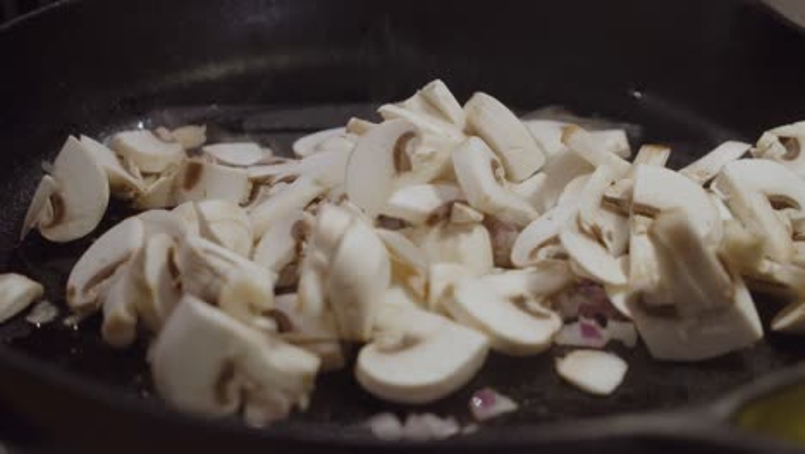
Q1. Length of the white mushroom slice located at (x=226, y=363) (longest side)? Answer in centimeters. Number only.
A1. 4

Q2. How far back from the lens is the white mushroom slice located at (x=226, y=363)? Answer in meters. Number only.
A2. 0.37

